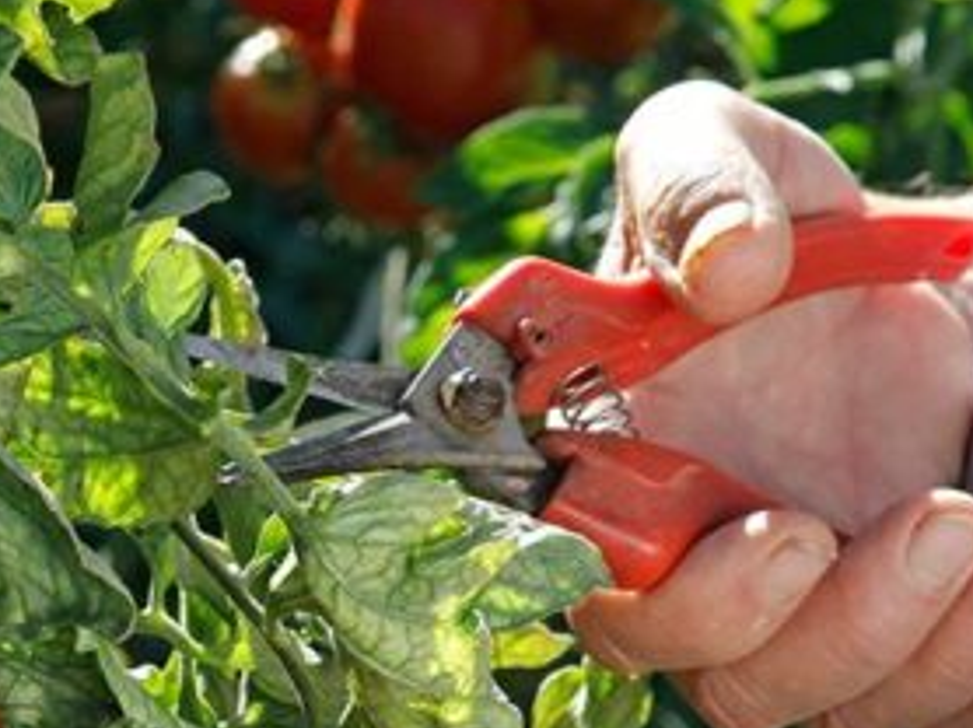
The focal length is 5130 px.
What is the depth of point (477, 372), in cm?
106.1
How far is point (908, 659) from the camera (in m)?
1.09
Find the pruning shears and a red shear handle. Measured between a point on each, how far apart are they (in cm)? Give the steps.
Pruning shears: at (579, 390), depth ~ 107.7 cm
Red shear handle: at (687, 505), depth ~ 107.2 cm
Gap in the image plane ~ 3.3 cm
Depth gap = 107.7 - 107.2 = 0.5 cm
Total distance = sqrt(gap in the image plane**2 + depth gap**2) = sqrt(3.3**2 + 0.5**2) = 3.3 cm
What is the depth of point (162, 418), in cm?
87.8
